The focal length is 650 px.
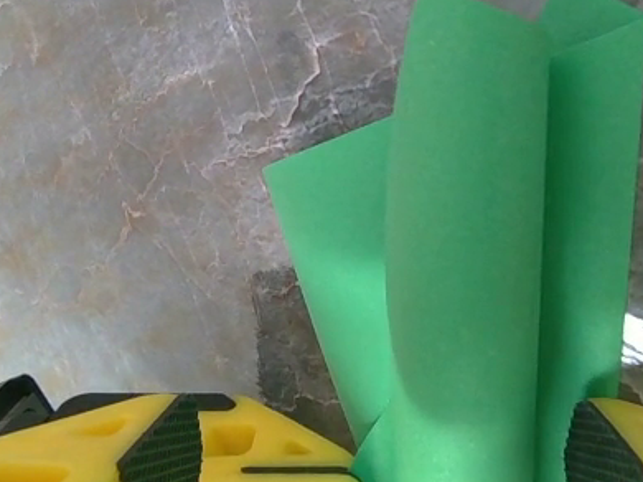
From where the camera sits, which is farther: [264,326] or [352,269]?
[264,326]

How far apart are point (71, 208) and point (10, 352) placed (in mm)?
197

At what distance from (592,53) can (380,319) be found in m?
0.061

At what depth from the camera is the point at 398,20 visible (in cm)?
9.4

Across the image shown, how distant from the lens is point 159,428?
0.083m

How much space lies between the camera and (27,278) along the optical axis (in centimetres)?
31.2

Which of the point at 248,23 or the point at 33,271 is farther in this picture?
the point at 33,271

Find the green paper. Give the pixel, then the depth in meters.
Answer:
(493, 288), 0.080 meters

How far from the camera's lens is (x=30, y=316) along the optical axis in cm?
33.2

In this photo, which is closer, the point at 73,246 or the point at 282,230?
the point at 282,230

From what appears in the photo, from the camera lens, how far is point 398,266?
0.285ft

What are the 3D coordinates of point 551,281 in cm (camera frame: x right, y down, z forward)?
(3.1, 0.6, 8.6)

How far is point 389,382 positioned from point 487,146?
0.059 meters

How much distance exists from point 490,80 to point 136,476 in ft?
0.198

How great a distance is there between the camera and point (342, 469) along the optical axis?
0.126 m

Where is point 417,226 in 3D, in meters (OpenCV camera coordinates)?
(0.012, -0.002, 0.081)

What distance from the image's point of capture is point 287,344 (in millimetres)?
150

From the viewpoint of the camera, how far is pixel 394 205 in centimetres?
8.5
